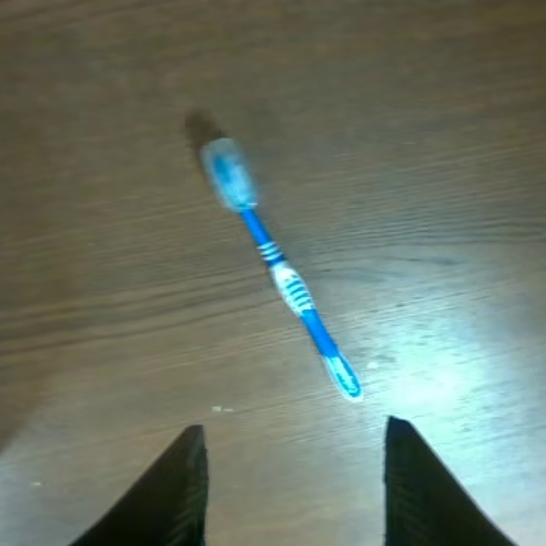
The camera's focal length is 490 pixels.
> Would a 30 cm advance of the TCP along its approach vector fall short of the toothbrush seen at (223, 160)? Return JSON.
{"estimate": false}
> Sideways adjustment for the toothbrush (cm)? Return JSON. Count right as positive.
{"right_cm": -2.9}
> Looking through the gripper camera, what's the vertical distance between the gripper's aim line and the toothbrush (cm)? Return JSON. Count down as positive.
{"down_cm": -1.8}
